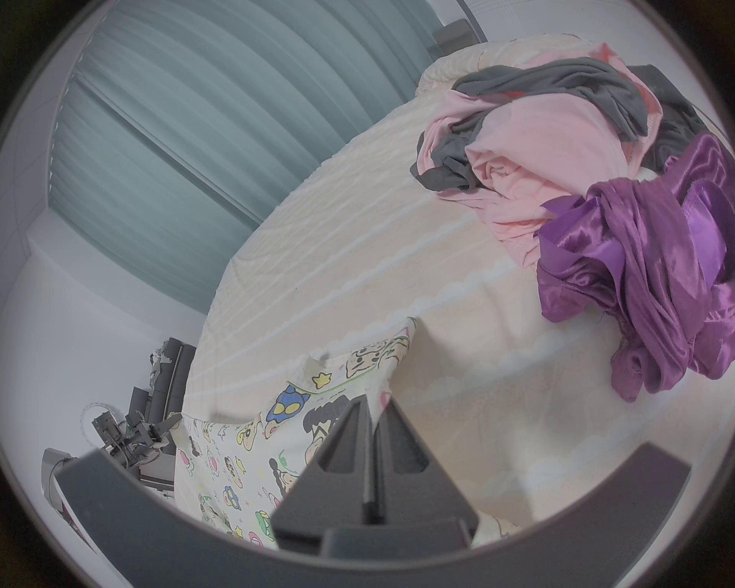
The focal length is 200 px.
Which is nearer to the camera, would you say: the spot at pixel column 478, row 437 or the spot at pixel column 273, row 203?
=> Going with the spot at pixel column 478, row 437.
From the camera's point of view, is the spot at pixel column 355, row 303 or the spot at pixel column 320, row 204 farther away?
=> The spot at pixel column 320, row 204 is further away.
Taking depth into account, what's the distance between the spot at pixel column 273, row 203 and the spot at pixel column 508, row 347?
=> I'd say 1477 mm.
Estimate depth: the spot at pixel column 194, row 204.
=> That's 1061 mm.
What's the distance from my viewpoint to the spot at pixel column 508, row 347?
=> The spot at pixel column 508, row 347 sits about 122 mm away.
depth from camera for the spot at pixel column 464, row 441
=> The camera is 109 mm from the spot at pixel column 464, row 441.
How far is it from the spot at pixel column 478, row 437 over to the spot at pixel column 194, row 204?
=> That's roughly 1792 mm.
